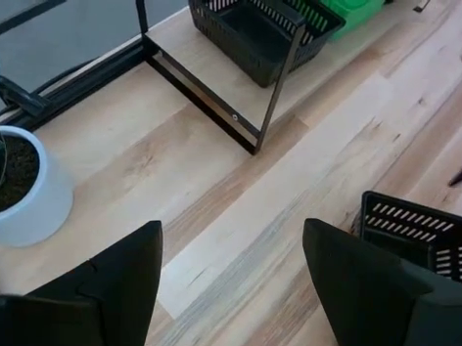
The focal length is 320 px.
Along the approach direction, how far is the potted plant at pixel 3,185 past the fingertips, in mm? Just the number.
157
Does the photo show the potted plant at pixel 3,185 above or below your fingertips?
Above.
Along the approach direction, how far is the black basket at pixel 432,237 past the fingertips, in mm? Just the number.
191
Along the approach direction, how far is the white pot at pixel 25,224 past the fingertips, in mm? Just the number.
152
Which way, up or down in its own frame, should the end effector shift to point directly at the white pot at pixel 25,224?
down
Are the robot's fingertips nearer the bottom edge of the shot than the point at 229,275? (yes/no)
No.
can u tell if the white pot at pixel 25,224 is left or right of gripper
left
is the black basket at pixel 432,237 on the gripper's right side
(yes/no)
Yes.
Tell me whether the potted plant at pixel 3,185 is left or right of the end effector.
left
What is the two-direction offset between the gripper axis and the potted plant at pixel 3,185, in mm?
184 to the left, 42 down
